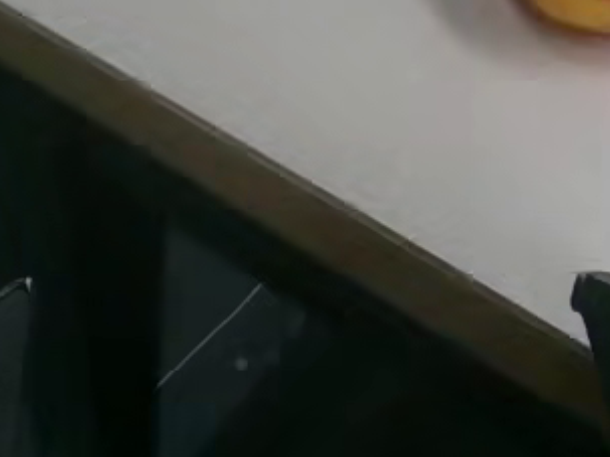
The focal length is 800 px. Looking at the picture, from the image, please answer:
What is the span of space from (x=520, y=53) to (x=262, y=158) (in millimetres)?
71

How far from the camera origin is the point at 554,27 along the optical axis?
0.654 ft

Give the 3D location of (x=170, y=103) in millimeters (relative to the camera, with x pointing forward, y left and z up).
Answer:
(171, 29, 27)

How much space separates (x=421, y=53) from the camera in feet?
0.62

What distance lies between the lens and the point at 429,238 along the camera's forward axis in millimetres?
153

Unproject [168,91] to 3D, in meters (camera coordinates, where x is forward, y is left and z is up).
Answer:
(0.172, 0.030, 0.030)

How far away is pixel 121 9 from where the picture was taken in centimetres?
18.8

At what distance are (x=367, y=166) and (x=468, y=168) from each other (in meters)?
0.02

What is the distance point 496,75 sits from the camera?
0.610 feet

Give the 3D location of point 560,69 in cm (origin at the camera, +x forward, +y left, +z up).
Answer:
(19.0, -5.8, 3.6)

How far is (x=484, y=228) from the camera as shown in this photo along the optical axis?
0.15m

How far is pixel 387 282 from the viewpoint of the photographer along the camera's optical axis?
0.531 feet

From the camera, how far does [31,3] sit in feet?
0.61

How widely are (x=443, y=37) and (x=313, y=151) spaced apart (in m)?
0.05

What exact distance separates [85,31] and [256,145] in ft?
0.18

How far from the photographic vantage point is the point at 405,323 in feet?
0.54

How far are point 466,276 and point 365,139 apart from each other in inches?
1.50

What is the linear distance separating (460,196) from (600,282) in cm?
6.2
